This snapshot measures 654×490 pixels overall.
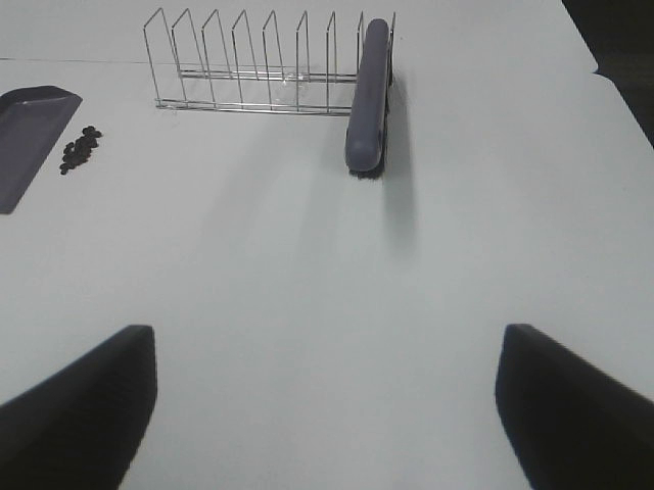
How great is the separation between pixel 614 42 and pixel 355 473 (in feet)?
8.667

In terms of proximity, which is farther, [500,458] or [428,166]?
[428,166]

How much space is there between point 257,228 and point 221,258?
0.050 meters

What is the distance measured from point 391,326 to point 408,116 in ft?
1.018

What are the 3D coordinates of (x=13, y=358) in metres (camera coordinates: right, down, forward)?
(-0.244, 0.102, 0.401)

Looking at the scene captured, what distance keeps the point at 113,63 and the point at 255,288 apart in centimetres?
46.0

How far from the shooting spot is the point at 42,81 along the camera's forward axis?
69.0 cm

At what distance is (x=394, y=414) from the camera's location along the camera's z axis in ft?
1.211

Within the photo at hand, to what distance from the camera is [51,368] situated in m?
0.396

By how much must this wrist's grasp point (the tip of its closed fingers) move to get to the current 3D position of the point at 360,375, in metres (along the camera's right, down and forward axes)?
(0.025, 0.082, 0.270)

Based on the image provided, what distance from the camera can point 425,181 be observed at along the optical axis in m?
0.549

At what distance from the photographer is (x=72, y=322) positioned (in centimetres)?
42.4

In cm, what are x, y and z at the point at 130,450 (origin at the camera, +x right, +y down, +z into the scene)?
(-4.0, 4.6, 10.6)

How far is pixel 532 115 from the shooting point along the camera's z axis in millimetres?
631

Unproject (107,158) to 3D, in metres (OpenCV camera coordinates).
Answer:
(-0.246, -0.077, 0.577)

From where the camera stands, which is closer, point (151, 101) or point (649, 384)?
point (649, 384)

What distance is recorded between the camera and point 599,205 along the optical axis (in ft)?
1.698

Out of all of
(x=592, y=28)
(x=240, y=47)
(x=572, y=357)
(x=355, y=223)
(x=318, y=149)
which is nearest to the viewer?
(x=572, y=357)

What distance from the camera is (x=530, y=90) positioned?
2.203 feet

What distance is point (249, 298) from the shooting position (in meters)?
0.441

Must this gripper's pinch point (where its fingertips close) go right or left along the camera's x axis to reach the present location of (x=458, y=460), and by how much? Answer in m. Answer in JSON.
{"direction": "right", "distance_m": 0.088}

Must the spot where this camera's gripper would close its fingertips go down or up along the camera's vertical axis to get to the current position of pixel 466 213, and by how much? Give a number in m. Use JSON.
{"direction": "up", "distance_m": 0.045}

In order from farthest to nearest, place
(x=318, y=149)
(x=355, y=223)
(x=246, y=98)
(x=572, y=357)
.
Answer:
1. (x=246, y=98)
2. (x=318, y=149)
3. (x=355, y=223)
4. (x=572, y=357)

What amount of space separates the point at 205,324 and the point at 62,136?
33.4 centimetres

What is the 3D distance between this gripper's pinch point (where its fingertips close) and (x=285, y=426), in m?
0.269

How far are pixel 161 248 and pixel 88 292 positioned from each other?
7.2 cm

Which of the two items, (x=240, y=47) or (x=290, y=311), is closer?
(x=290, y=311)
